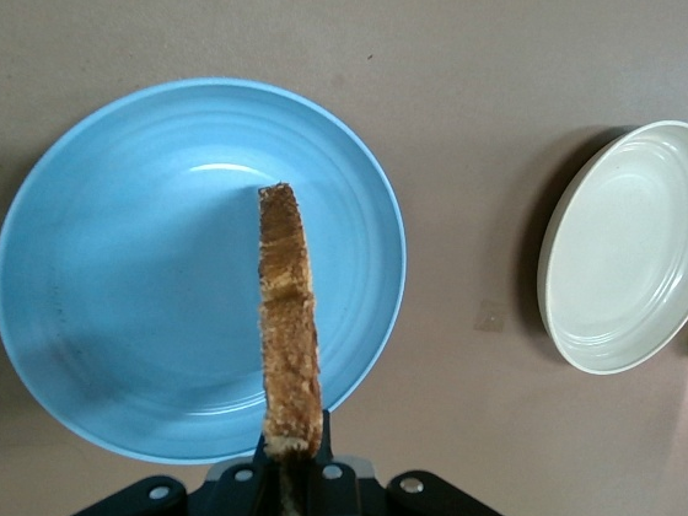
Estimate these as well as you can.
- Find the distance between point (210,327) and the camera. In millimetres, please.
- Around 254 mm.
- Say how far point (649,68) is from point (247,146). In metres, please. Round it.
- About 0.31 m apart.
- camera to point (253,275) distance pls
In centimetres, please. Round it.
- It's 26 cm away.
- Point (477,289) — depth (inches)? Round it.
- 13 in, roughly.
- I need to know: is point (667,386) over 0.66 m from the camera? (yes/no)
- No.
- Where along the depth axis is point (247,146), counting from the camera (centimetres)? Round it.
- It's roughly 24 cm from the lens.
